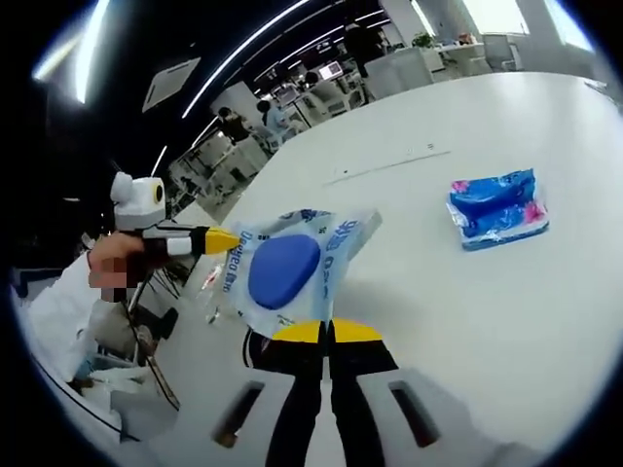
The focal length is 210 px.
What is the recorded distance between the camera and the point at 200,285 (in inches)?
18.95

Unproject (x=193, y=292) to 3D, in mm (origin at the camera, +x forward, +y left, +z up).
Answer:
(478, 365, -185)

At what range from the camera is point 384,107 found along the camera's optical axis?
669 mm

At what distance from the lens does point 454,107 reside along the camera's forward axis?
41.1cm

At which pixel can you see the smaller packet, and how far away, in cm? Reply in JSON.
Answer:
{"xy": [496, 209], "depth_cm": 18.1}

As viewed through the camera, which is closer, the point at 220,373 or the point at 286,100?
the point at 220,373

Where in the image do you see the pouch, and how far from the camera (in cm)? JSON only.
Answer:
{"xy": [287, 268], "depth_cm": 17.8}

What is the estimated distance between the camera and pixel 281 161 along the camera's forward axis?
2.739 ft

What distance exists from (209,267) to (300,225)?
1.474ft

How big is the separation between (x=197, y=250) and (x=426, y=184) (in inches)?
13.50

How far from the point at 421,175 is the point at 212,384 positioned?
50.3cm

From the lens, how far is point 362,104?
7.968 feet

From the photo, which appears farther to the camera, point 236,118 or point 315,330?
point 236,118

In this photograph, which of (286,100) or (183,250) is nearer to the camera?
(183,250)

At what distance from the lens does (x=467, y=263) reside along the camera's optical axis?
18.0cm

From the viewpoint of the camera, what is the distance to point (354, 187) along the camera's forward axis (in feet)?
1.296

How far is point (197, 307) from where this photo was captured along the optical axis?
16.24 inches

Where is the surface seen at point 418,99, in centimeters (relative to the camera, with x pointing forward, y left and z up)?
(56.7, -34.0, 45.1)
